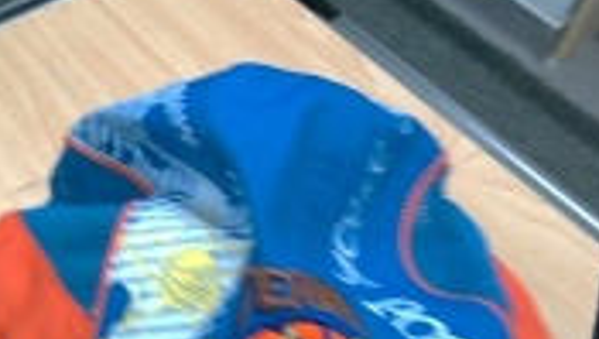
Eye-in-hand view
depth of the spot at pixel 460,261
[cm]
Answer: 21.3 cm.
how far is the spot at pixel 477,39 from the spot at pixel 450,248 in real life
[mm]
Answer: 1442 mm.
